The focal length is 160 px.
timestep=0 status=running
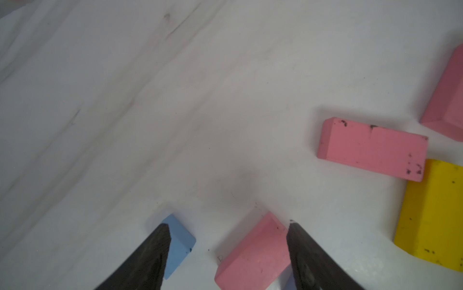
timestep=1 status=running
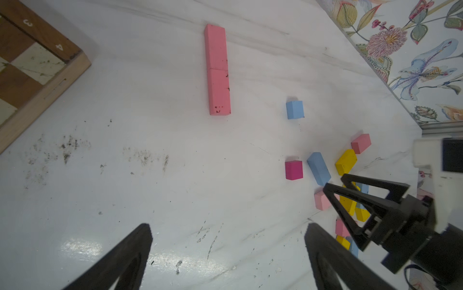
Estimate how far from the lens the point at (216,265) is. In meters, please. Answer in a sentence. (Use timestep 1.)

Along the camera's viewing axis, the point at (216,265) is 0.238 metres out.

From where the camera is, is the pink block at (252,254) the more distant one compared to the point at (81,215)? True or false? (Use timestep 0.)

false

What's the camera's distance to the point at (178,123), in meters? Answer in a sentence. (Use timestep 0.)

The estimated depth of the point at (178,123) from the camera is 0.141 metres.

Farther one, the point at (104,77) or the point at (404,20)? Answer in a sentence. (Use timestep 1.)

Given the point at (104,77) and the point at (404,20), the farther one from the lens is the point at (404,20).

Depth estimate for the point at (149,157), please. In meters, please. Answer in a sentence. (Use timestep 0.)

The point at (149,157) sits 0.143 metres from the camera.

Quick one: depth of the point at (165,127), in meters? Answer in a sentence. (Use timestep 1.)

Looking through the camera, the point at (165,127) is about 0.213 metres away.

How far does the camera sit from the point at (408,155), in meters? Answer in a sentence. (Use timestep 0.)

The depth at the point at (408,155) is 0.107 metres.

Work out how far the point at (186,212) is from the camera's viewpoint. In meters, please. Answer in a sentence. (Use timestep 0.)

The distance from the camera to the point at (186,212) is 0.136 metres.

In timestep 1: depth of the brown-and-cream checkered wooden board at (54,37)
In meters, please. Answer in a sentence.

The camera is separated from the brown-and-cream checkered wooden board at (54,37) by 0.146 metres.

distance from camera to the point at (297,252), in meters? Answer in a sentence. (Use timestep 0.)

Measured from the camera, the point at (297,252) is 0.084 metres away.

